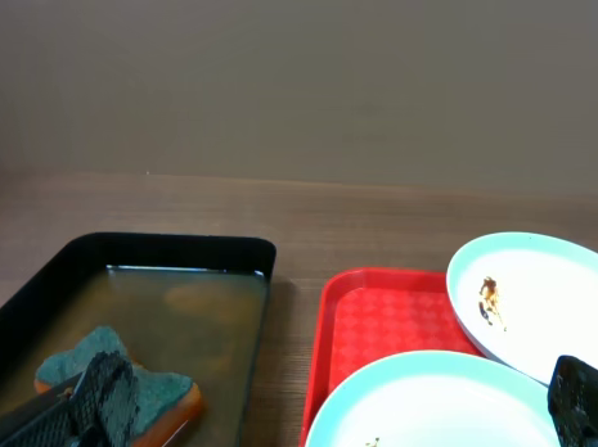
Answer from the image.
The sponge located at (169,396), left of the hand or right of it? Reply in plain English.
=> To bring the tool in line with the sponge located at (169,396), nudge it left.
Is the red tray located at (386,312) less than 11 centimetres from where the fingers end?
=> No
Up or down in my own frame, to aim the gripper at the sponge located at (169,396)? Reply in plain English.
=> For pointing at the sponge located at (169,396), the required vertical shift in the gripper's own frame is down.
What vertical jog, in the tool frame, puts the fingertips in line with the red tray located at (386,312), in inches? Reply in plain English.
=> For the arm to point straight at the red tray located at (386,312), its up/down shift in the gripper's own frame is 6.0 inches down.
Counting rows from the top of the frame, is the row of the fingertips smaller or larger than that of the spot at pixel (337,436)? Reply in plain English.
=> The row number is smaller for the fingertips.
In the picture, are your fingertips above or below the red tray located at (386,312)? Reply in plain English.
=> The fingertips appear below the red tray located at (386,312) in the picture.
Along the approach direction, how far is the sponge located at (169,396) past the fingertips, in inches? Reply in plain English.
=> Moving straight along its axis, the tool tip reaches the level of the sponge located at (169,396) after 4.2 inches.
